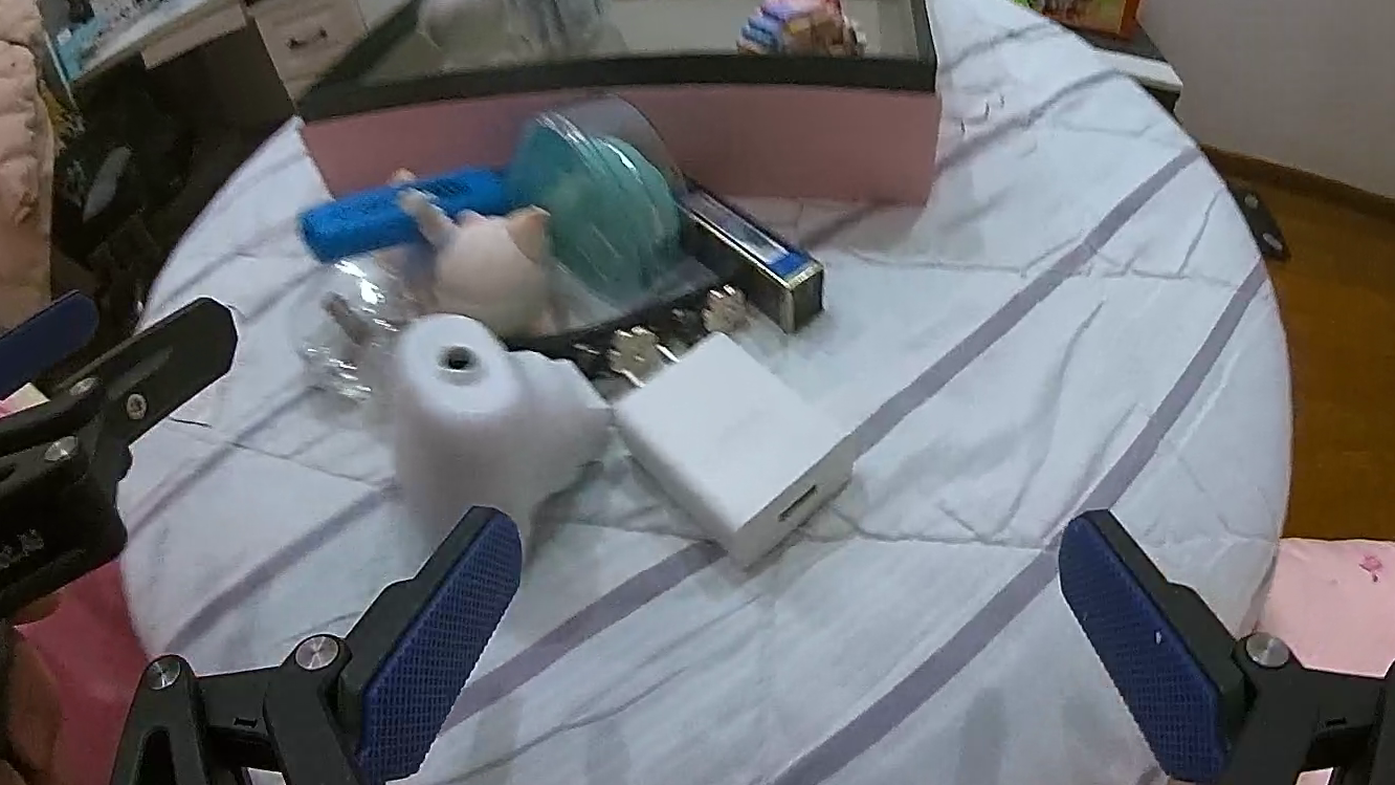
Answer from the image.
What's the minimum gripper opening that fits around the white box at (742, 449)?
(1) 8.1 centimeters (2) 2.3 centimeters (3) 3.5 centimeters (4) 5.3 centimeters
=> 4
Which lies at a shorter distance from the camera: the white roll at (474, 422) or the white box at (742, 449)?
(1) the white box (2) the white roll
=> 2
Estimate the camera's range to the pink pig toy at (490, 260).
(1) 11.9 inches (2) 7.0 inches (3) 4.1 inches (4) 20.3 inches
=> 2
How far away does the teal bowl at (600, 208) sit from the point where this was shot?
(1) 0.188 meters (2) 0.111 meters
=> 1
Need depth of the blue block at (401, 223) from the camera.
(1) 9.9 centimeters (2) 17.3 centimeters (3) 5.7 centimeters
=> 2
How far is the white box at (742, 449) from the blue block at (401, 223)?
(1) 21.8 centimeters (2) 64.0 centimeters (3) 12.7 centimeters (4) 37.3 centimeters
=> 3
